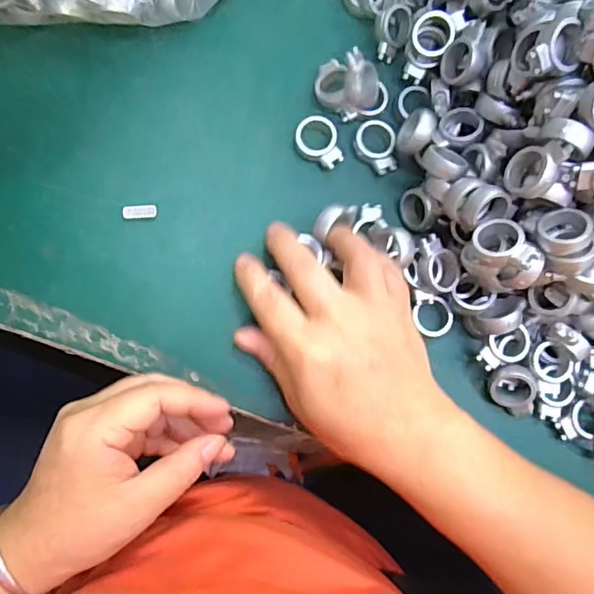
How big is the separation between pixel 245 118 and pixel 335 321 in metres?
0.150

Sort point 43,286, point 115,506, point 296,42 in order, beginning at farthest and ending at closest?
point 296,42 → point 43,286 → point 115,506

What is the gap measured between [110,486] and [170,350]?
0.290 ft

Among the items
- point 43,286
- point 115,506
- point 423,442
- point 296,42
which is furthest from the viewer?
point 296,42

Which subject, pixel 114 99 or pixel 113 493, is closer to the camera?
pixel 113 493

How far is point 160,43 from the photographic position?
0.321 m

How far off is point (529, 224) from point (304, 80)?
0.545 ft

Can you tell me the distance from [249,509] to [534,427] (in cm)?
19.9

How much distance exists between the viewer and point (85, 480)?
9.01 inches

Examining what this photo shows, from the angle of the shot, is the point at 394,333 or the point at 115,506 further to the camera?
the point at 394,333

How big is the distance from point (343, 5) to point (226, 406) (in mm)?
272

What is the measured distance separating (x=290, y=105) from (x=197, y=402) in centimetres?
19.8

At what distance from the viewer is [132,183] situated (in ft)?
1.026

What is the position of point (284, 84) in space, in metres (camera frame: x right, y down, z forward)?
(-0.009, -0.138, 0.334)

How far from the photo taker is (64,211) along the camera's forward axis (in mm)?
303

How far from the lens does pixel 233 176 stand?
1.056ft

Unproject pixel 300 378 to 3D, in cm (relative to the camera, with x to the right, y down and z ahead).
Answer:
(0.2, 4.3, 26.8)

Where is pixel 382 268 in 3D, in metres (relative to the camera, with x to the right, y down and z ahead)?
(0.046, -0.015, 0.285)

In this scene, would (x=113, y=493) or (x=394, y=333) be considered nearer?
(x=113, y=493)

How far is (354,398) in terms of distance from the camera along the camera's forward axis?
261mm

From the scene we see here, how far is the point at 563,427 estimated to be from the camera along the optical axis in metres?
0.324

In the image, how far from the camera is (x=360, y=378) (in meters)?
0.261

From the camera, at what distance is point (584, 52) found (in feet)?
0.887
